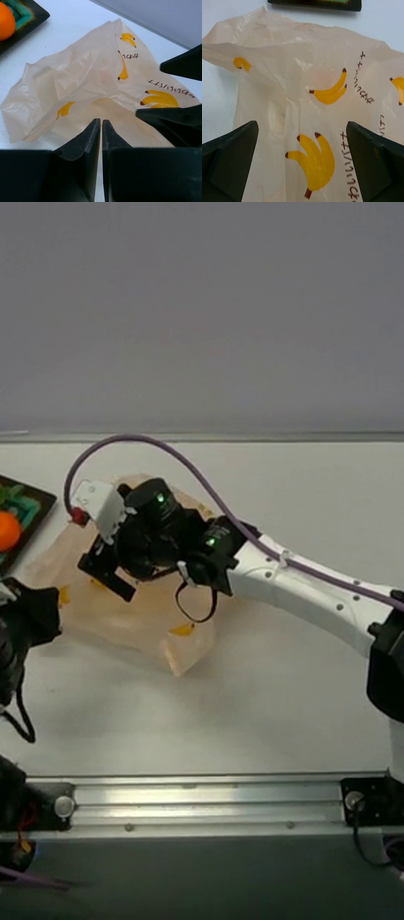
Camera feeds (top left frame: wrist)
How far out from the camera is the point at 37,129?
0.678 feet

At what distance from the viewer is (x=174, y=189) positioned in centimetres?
2.8

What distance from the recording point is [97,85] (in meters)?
0.241

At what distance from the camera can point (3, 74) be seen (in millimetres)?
330

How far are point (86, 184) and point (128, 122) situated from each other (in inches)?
13.00

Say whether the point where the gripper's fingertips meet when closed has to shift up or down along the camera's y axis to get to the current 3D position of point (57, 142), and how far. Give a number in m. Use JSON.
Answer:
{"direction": "down", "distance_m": 0.063}

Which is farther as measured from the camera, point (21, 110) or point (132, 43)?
point (132, 43)

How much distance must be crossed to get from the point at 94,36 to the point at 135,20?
442mm

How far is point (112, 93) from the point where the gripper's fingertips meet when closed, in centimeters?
10.9

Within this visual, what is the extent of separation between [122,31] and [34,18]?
8.56 inches

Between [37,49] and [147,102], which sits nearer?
[147,102]

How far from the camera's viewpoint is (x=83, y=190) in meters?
0.066

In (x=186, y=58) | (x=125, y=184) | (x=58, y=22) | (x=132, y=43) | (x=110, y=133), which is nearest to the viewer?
(x=125, y=184)

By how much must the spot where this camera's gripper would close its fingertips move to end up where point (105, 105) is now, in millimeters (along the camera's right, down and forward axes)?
(10, -7, 230)

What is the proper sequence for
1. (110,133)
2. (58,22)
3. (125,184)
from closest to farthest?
(125,184)
(110,133)
(58,22)

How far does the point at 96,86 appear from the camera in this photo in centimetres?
24.0

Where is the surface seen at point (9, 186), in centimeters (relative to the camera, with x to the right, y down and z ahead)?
(-1.6, 1.5, 2.9)

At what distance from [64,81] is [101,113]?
171 mm

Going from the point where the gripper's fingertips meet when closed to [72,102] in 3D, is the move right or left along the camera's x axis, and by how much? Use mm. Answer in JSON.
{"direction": "left", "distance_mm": 40}

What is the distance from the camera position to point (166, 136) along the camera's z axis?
0.622 feet

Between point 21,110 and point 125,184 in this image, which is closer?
point 125,184

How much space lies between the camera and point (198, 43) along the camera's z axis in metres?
0.709

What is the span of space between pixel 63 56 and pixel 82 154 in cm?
19.2

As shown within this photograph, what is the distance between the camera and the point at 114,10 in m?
0.586

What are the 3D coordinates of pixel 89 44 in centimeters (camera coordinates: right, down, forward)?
(-1.7, -8.4, 24.5)

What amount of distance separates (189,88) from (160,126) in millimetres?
490

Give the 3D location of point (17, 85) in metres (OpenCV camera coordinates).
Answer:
(-0.112, -0.022, 0.227)
